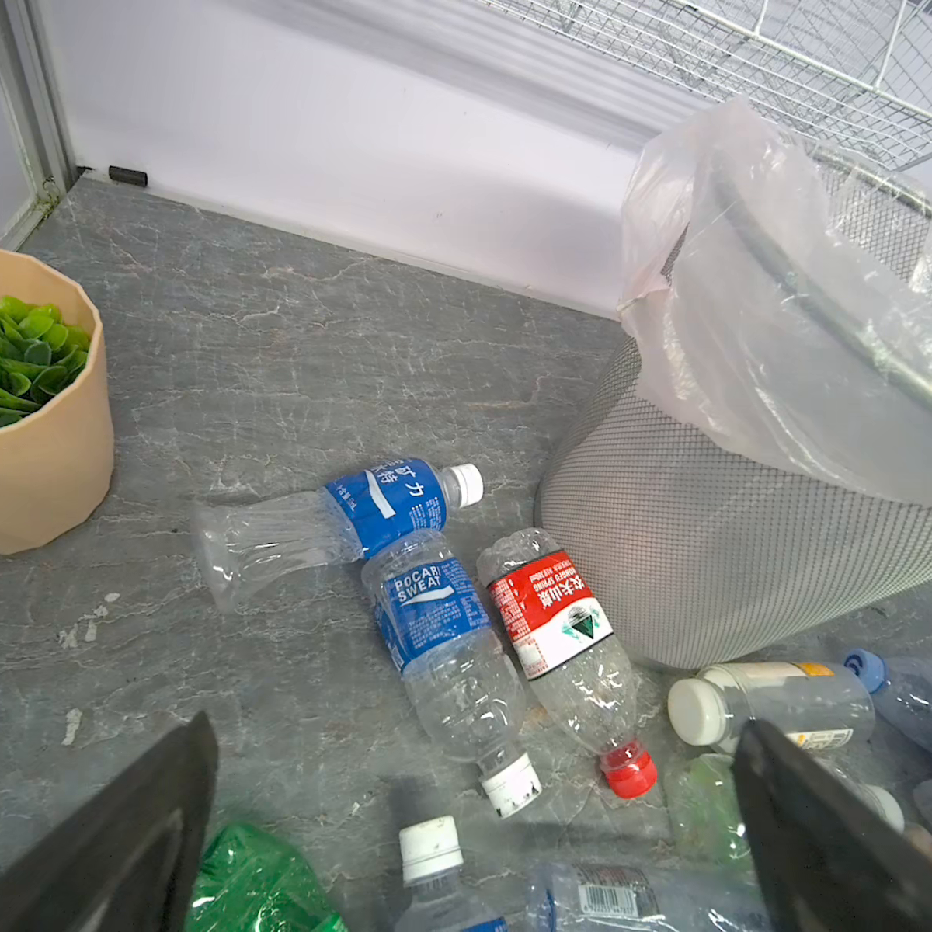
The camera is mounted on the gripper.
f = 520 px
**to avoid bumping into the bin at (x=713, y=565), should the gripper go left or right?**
Left.

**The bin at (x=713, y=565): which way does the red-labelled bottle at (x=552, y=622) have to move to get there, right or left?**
Right.

